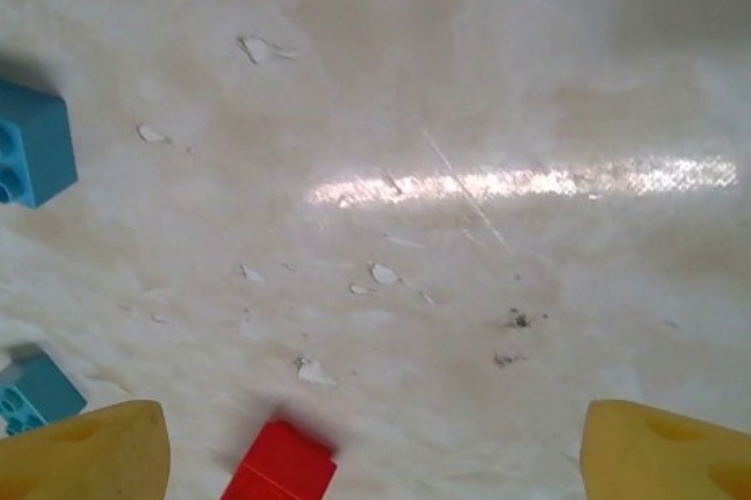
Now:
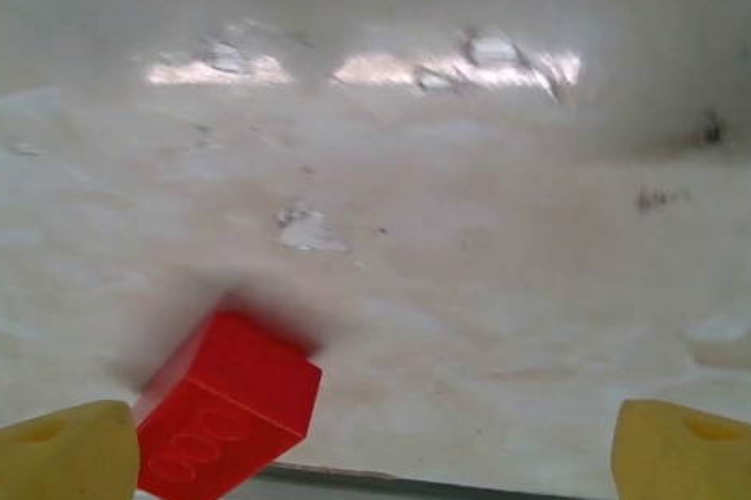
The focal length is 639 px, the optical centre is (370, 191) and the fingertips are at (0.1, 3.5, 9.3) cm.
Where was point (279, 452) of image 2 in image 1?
out of view
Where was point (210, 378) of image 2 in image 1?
[258, 464]
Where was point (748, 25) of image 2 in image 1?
[513, 263]
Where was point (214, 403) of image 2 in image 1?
[262, 482]
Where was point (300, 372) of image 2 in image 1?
[319, 465]
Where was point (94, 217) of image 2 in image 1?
[197, 359]
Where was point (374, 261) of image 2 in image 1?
[355, 392]
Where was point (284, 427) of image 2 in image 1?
out of view
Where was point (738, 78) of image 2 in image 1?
[522, 291]
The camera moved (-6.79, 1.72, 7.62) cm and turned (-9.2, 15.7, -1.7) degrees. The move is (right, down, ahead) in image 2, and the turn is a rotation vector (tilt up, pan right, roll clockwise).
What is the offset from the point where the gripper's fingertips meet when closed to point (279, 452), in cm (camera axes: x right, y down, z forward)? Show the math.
Same point in image 1: out of view, so can't triangulate
Depth by eye ≈ 15.3 cm
Right of the camera = (x − centre x) × depth ÷ focal length = (279 − 370) × 15.3 ÷ 639 = -2.2 cm
Down from the camera = (y − centre y) × depth ÷ focal length = (452 − 191) × 15.3 ÷ 639 = 6.2 cm
Offset = (right, down, depth) − fingertips = (-2.2, 6.2, 15.3) − (0.1, 3.5, 9.3) = (-2.3, 2.7, 6.0) cm
Between the fingers? no
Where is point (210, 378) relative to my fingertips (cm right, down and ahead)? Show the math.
Same point in image 1: (258, 464)
Lens distortion: small
Corrected for the turn = (258, 464) rotated by (9.2, -15.7, 1.7) degrees = (68, 362)
Disparity in x = 68 − 210 = -142 px
Pixels from centre = 68 − 370 = -302 px
Depth = (focal length × move right − pixels from centre × move ahead) ÷ disparity = (639 × (-6.79) − (-302) × 7.62) ÷ (-142) = (-4338.81 − (-2301.24)) ÷ (-142) = -2037.57 ÷ (-142) = 14.3 cm
Right of the camera = (x − centre x) × depth ÷ focal length = (210 − 370) × 14.3 ÷ 639 = -3.6 cm
Down from the camera = (y − centre y) × depth ÷ focal length = (378 − 191) × 14.3 ÷ 639 = 4.2 cm
Offset = (right, down, depth) − fingertips = (-3.6, 4.2, 14.3) − (0.1, 3.5, 9.3) = (-3.7, 0.7, 5.0) cm
Between the fingers? no
